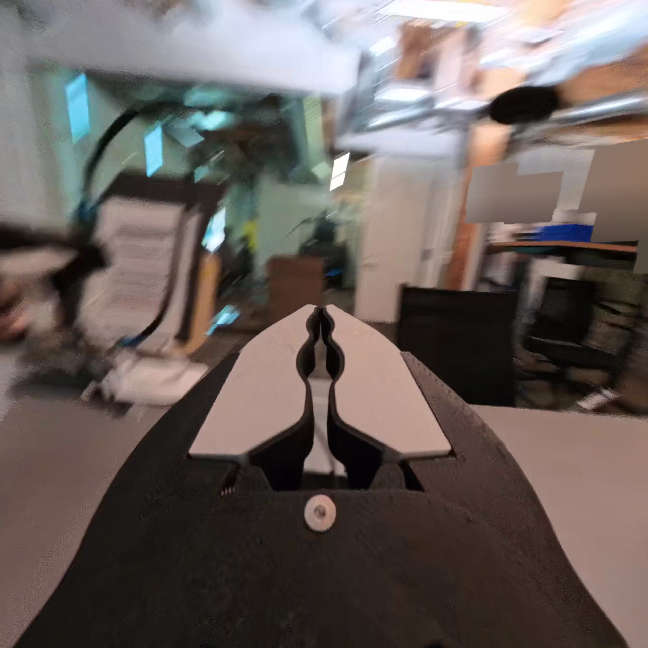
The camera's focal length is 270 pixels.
Q: In terms of distance to the camera, which is greater: the point at (585, 374) or the black chair located at (456, 343)?
A: the point at (585, 374)
Q: Do you think the point at (247, 101) or the point at (17, 50) is closer to the camera?
A: the point at (17, 50)
Q: Range to the point at (607, 360)?
A: ~2.01 m
Q: Is distance camera to the point at (643, 534) smaller than 0.2 m?
A: no
Q: Does the point at (357, 14) lie beyond 3.9 m of the camera?
A: no
Q: Would you say the point at (127, 64) sits under 2 m away from the camera?
A: no
